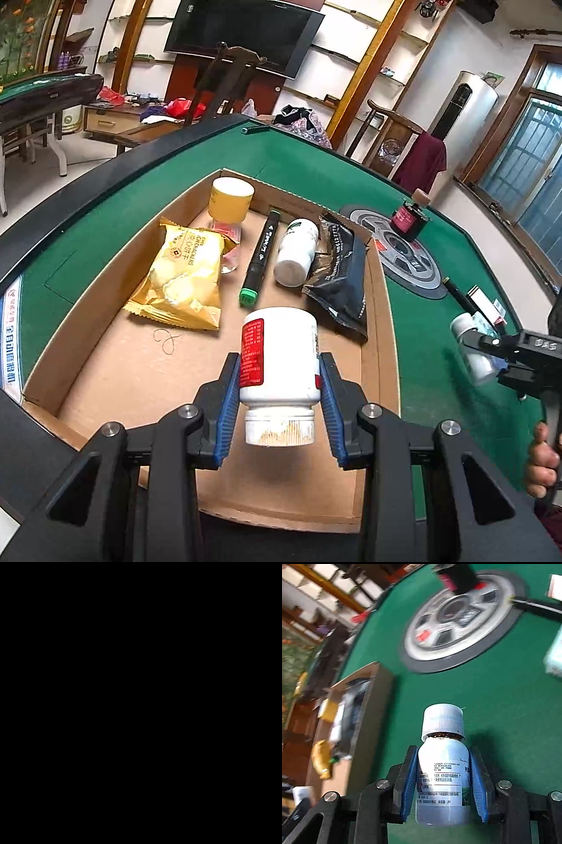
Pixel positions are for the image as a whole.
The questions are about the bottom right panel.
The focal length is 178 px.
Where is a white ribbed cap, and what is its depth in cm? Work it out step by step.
Location: (443, 720)
Edge pixels: (422, 724), (463, 718)
Span in the image = √((463 - 422)² + (724 - 718)²) = 41 px
Real span ≈ 2.6 cm
Depth = focal length × real span / span in the image = 178 × 2.6 / 41 = 11.3 cm
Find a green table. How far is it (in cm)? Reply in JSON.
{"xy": [531, 736], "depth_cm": 11.9}
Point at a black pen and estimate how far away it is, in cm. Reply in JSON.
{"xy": [560, 609], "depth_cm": 12.1}
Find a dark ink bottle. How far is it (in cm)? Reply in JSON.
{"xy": [459, 574], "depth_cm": 22.0}
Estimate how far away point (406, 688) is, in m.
0.235
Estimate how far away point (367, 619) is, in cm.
56.5
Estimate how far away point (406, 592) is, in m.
0.444
